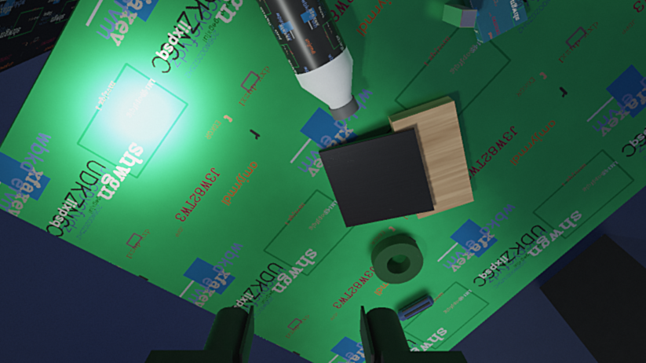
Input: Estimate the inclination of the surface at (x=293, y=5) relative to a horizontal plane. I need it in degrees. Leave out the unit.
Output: 0
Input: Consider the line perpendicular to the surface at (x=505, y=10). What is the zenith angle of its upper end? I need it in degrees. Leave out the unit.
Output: 0
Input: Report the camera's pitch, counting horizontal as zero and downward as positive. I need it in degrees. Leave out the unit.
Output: 62
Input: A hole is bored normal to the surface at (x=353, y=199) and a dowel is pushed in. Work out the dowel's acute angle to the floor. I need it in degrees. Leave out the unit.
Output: 78
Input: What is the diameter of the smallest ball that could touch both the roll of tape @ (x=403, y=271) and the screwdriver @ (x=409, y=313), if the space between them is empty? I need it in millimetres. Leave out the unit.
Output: 52
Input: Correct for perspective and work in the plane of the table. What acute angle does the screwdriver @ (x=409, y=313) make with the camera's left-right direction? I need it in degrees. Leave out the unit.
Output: 35
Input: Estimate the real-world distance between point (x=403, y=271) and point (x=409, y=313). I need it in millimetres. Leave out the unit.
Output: 81
